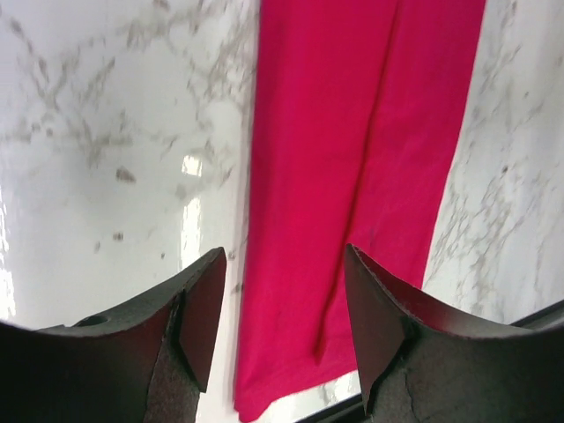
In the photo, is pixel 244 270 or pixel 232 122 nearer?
pixel 232 122

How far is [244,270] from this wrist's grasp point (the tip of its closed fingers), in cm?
9.4

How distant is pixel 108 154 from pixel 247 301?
0.423ft

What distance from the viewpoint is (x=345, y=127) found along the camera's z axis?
0.249 metres

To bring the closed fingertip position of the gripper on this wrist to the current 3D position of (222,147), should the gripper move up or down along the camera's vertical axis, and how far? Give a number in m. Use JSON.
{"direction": "up", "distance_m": 0.058}

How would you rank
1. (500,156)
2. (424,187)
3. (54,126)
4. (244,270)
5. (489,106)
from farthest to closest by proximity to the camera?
(500,156), (489,106), (424,187), (244,270), (54,126)

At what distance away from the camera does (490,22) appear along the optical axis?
31.9 cm

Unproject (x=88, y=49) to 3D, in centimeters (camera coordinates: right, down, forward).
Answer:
(-9.4, -7.7, 16.2)

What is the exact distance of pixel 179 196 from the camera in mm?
201

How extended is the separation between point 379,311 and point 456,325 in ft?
0.087

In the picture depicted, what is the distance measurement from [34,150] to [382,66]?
22.6 centimetres

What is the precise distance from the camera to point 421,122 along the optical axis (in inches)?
11.57

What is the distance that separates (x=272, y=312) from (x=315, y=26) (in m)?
0.197

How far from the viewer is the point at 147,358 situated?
0.068 m

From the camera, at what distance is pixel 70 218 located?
17.4 cm

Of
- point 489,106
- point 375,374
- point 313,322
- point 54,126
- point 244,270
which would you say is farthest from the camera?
point 489,106

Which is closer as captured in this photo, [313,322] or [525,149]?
[313,322]

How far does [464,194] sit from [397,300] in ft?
1.041

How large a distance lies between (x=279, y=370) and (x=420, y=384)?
0.227m

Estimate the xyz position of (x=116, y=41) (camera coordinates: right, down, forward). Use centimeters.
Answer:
(-8.3, -8.4, 16.7)

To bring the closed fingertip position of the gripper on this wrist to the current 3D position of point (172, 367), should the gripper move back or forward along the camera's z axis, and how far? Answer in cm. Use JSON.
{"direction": "back", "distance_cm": 6.7}

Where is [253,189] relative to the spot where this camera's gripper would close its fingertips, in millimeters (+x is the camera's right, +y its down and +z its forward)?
(-20, -34, 76)

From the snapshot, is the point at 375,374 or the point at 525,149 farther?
the point at 525,149

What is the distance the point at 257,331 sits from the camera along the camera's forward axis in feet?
0.819

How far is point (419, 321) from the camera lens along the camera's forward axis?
73 mm

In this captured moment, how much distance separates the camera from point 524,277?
1.625 ft

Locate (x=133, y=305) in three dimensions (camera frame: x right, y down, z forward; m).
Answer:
(-0.038, 0.023, 0.086)
